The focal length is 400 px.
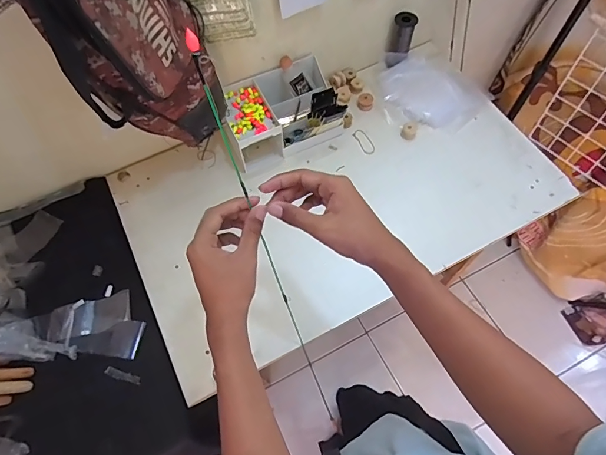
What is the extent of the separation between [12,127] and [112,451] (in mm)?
543

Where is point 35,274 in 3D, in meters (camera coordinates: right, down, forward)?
(-0.485, 0.086, 0.717)

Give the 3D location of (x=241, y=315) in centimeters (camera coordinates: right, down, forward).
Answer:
(-6.0, 8.6, 39.0)

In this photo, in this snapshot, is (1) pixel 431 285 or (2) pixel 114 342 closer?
(1) pixel 431 285

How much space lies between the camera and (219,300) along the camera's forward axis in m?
0.387

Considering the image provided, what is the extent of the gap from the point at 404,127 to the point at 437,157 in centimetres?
9.1

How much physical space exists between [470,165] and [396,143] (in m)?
0.155

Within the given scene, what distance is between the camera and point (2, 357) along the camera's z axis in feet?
2.070

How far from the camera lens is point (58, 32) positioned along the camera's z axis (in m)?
0.420

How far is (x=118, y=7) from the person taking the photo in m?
0.441

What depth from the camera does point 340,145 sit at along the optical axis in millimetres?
854

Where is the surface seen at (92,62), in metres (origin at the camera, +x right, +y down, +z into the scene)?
(-0.256, -0.200, 0.482)

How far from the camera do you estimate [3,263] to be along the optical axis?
2.319ft

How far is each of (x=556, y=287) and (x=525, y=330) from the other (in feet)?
0.607

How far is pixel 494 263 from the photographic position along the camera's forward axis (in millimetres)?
1460

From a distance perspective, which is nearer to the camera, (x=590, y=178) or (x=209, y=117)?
(x=209, y=117)

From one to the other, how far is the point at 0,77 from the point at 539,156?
961 mm

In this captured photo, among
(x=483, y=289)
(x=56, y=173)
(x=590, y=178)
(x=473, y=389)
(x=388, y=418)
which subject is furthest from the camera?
(x=483, y=289)

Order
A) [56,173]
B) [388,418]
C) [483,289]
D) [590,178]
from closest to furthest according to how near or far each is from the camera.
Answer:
[388,418] < [56,173] < [590,178] < [483,289]

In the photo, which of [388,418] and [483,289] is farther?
[483,289]

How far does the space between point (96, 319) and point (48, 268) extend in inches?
5.93

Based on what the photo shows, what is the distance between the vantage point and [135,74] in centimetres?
49.3

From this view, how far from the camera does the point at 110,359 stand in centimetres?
64.9
